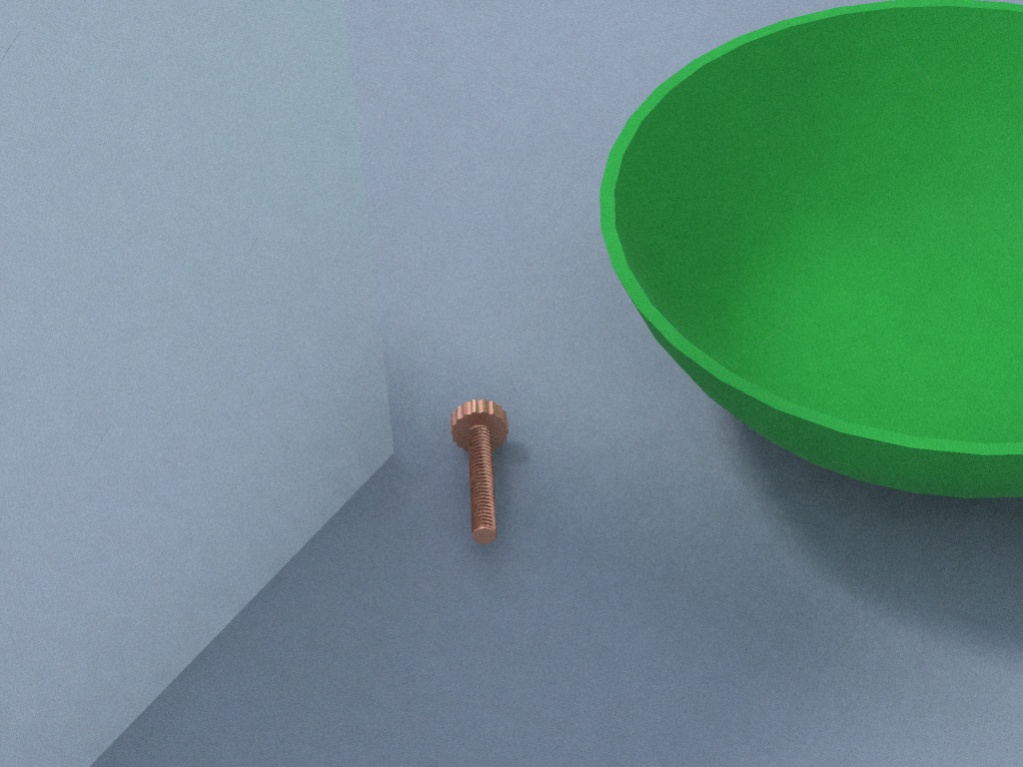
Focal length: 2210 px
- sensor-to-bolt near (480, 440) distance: 454mm
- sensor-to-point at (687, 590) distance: 433mm
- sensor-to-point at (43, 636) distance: 380mm
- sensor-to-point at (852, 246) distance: 500mm
